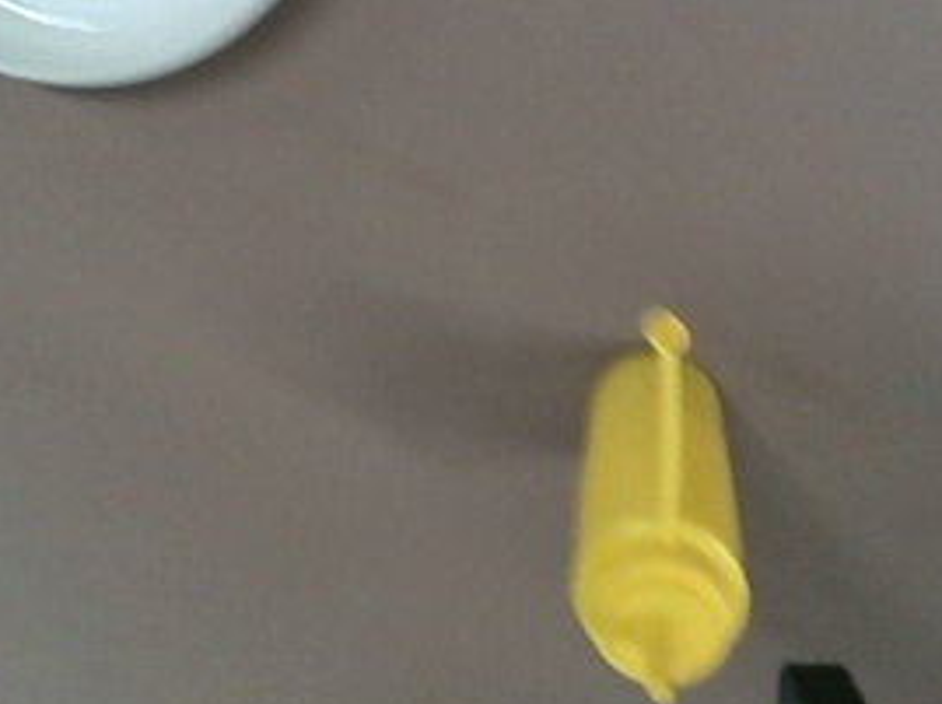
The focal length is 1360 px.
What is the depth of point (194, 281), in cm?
51.5
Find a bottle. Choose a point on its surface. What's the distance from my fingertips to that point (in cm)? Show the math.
Where the fingertips would meet: at (392, 692), depth ≈ 16.4 cm
Bottle: at (656, 527), depth ≈ 37.5 cm
Ahead = object depth - fingertip depth = 37.5 - 16.4 = 21.1 cm
Right of the fingertips ≈ 5.9 cm
Down from the fingertips ≈ 3.1 cm
Total distance = sqrt(ahead^2 + right^2 + down^2) = sqrt(21.1^2 + 5.9^2 + 3.1^2) = 22.1 cm
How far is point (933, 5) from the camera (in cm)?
46.1
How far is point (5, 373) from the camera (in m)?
0.533
